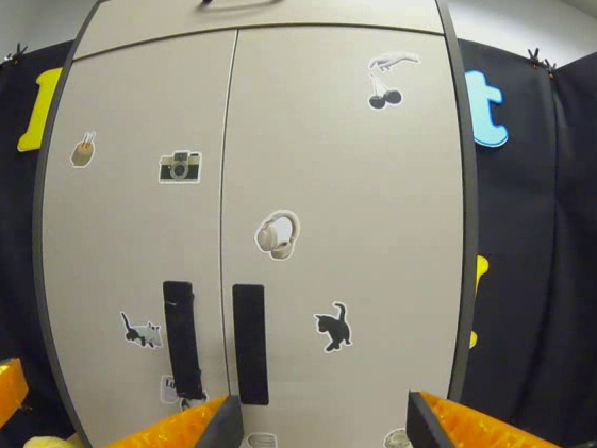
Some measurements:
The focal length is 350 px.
Guess how far the tall beige shoe cabinet seen at (331,205) is from the lens. Tell me briefly. About 34.1 cm.
Guess how far the point at (175,433) is from the lens. Tell me briefly. About 10.3 cm.
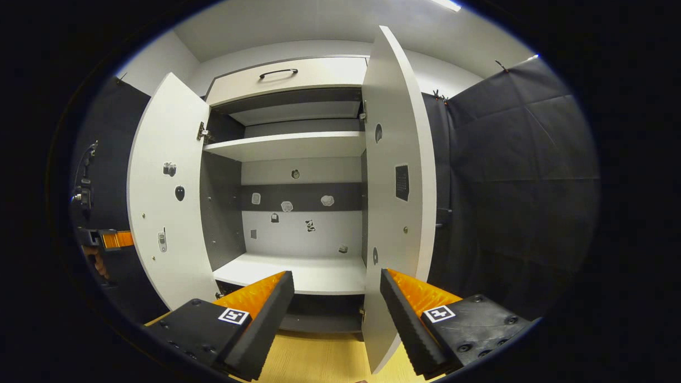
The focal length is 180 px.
Guess how far the point at (485,229) is from the lens. Tell me briefly. About 35.9 cm.
Guess how far the point at (234,71) is from the lens. Tell me briefly. About 18.2 cm.
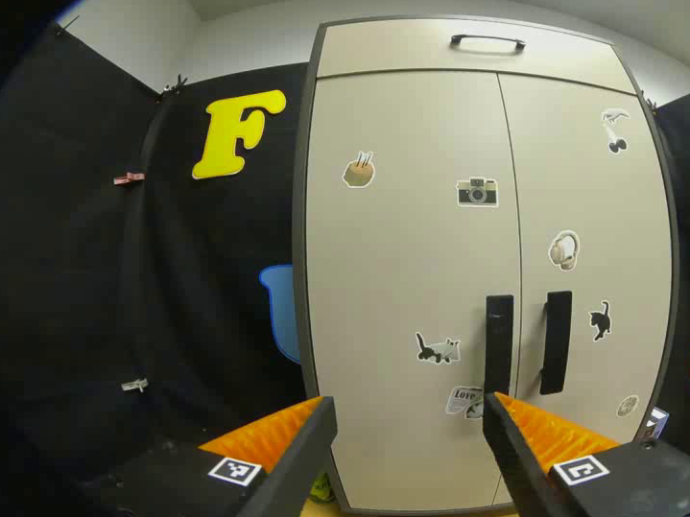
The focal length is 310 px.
Guess how far the point at (260,109) is from the lens. Tell me briefly. About 82.3 cm.
Guess how far the shoe cabinet seen at (408,289) is from the lens. Tell me briefly. About 34.4 cm.
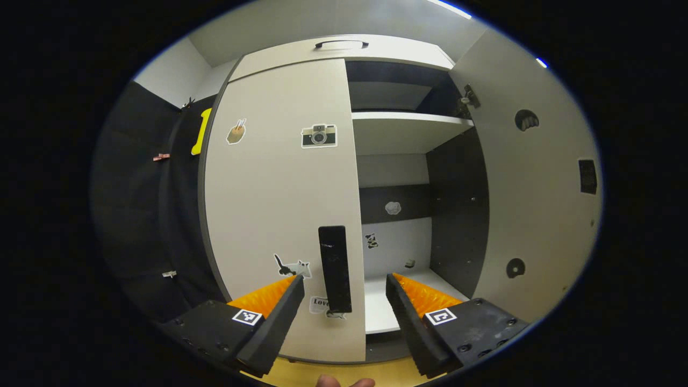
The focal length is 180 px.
Guess how far the black upright handle seen at (335,268) is from the lens. Tell me briefly. About 18.5 cm.
Guess how far the white shelves seen at (406,131) is from the lens. Tell me briefly. About 31.8 cm.
